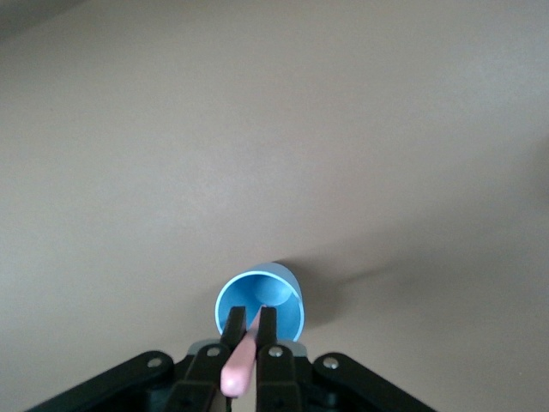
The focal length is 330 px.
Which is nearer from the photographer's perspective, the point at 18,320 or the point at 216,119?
the point at 216,119

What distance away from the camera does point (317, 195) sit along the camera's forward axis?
0.39 metres

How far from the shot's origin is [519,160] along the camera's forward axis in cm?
36.6

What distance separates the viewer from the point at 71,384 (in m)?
0.42

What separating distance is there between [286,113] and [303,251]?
0.16 metres

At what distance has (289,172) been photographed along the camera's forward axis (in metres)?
0.39

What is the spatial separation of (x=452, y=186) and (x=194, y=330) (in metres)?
0.35

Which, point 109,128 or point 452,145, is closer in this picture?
point 452,145

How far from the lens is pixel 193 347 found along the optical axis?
5.21 inches

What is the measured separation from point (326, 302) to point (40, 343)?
37.3cm

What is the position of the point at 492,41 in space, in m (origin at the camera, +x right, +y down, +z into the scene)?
(0.241, -0.185, 0.366)

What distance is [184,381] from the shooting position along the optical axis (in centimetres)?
9.6

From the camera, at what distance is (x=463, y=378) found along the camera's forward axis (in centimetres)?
37.6

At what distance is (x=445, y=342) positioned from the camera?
37.7 centimetres

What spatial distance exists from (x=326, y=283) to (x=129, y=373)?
307 mm

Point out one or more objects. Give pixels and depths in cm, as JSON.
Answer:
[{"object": "chopstick", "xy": [240, 365], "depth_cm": 10.9}]

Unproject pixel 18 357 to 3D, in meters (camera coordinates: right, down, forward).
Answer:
(-0.338, 0.197, 0.432)
